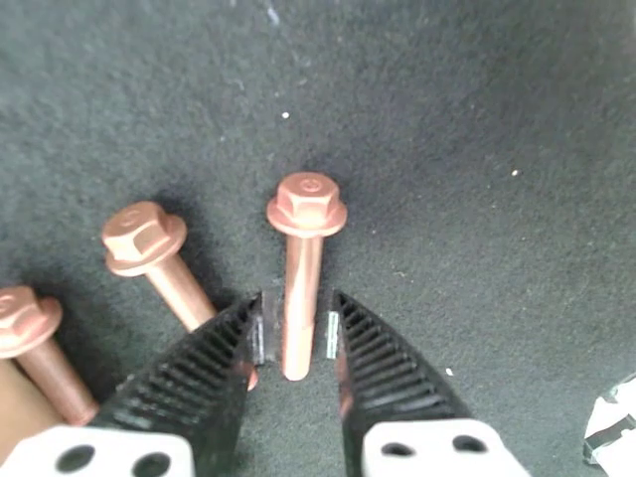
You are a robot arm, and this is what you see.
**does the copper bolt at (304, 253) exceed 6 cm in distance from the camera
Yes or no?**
Yes.

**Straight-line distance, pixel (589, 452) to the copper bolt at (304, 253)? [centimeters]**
23.2 cm.

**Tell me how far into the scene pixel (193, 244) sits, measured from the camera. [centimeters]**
13.4 cm.

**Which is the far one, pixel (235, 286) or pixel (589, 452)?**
Pixel (589, 452).

